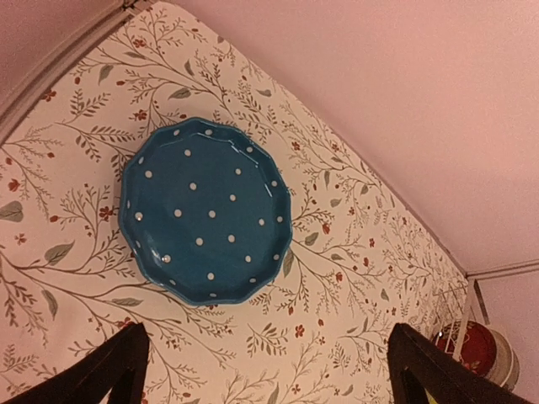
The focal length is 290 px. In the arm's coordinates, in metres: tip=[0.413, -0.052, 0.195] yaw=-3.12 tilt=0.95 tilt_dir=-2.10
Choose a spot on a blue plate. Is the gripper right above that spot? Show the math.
Blue plate: pixel (205, 220)
Spot straight below the gripper: (147, 305)
Offset right in the image: about 0.052 m
Offset up in the image: about 0.088 m
Image right, in the arm's axes = (cos(yaw), sin(yaw)) = (cos(-3.12), sin(-3.12)) = (-1.000, -0.022)
Image up, in the arm's axes = (-sin(yaw), cos(yaw)) = (0.022, -1.000)
Move = offset right * image right + offset up * image up = 0.052 * (-1.000, -0.022) + 0.088 * (0.022, -1.000) = (-0.050, -0.089) m
New position = tip + move = (0.413, -0.052) + (-0.050, -0.089) = (0.363, -0.141) m
Distance to move = sqrt((-0.050)^2 + (-0.089)^2) = 0.102 m
Lined up (within 0.02 m)? 0.102 >= 0.02, so no
